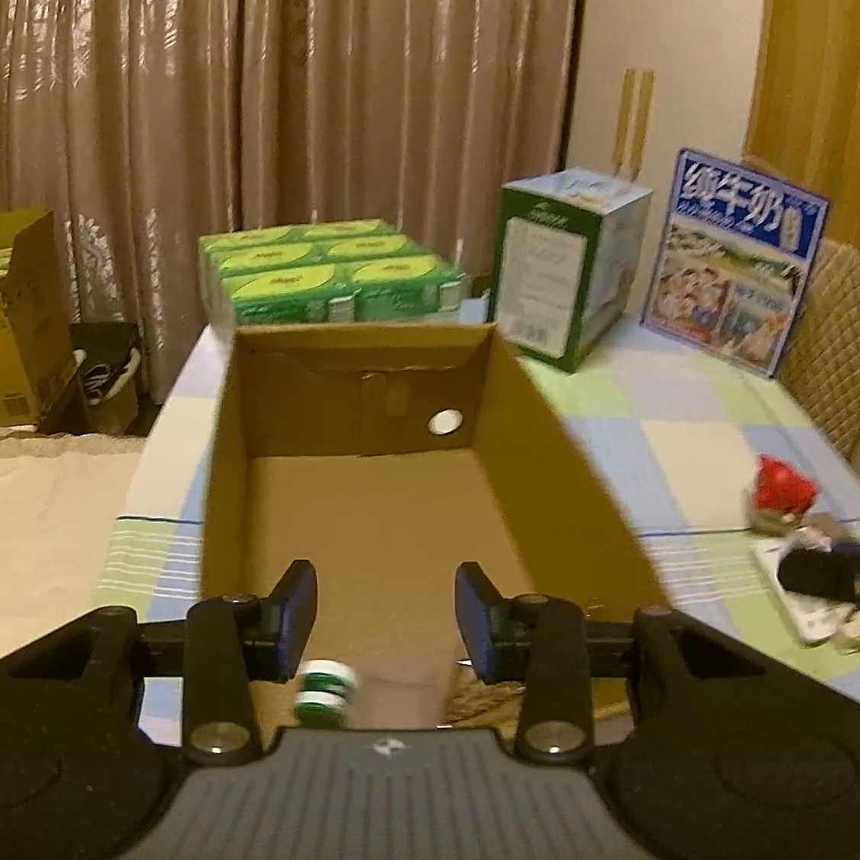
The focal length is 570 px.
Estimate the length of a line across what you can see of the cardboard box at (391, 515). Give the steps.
Physical size: about 26.4 cm
Edge pixels: (290, 327), (461, 644)
Size in pixels = sqrt((461 - 290)^2 + (644 - 327)^2) = 360 px
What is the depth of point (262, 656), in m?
0.10
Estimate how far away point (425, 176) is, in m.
1.45
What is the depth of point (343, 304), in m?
0.58
